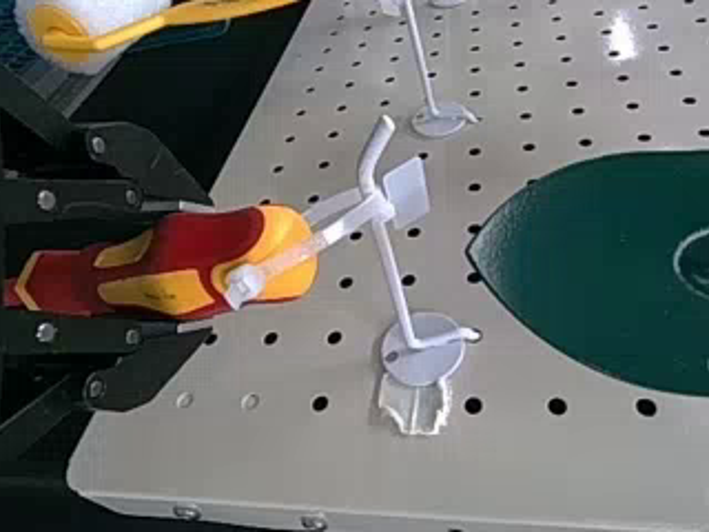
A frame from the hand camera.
Q1. Which is more close to camera, point (588, 506) or point (346, 284)?
A1. Point (588, 506)

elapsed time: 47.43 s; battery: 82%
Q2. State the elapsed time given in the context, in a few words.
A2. 47.43 s

Q3. distance from camera to the thin white metal hook at (397, 284)?
A3. 16.0 centimeters

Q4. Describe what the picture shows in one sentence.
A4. A black gripper holds a red and yellow object near a white hook on a light-coloured pegboard, with a dark green pointed shape to the right.

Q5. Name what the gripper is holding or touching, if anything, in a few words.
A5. A red and yellow handle-like object

Q6. How far does the camera sit from point (375, 47)?
A6. 36.4 centimeters

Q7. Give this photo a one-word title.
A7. Pegboard

Q8. Would point (89, 27) be more than 42 centimeters from the camera in this shot?
A8. No

